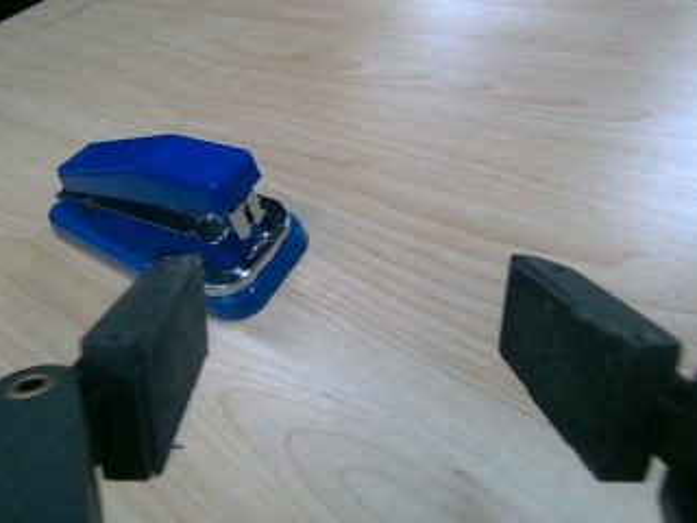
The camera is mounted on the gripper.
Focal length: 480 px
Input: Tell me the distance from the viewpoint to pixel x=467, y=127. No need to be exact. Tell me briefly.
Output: Approximately 256 millimetres.
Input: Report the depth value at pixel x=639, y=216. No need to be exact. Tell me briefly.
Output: 202 millimetres or so.
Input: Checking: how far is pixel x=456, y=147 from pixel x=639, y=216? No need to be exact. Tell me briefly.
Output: 88 millimetres
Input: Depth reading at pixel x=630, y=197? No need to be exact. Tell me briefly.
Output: Approximately 210 millimetres.
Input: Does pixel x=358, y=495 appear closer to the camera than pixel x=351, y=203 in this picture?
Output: yes
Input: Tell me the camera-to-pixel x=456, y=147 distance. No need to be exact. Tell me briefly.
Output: I'd estimate 246 millimetres.
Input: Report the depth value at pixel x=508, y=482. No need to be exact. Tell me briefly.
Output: Close to 140 millimetres.
